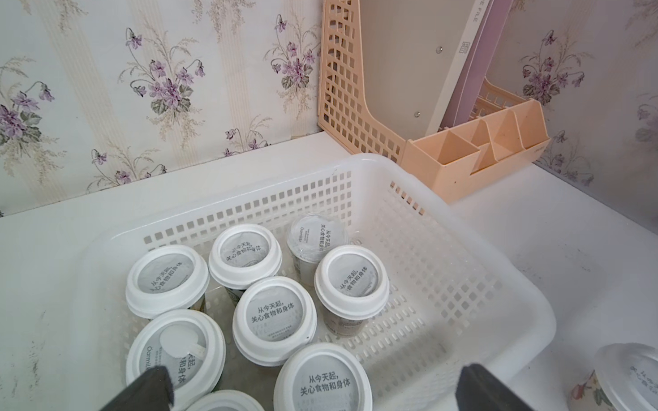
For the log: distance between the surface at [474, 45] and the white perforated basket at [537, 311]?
320 millimeters.

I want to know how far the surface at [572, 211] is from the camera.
514 millimeters.

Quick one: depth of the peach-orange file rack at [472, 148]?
463 millimeters.

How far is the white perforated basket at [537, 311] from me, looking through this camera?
264 millimeters.

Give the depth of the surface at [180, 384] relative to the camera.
213 millimeters.

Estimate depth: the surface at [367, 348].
322 millimeters.

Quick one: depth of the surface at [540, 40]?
633 millimeters.

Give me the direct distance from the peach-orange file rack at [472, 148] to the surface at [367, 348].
316 millimeters.

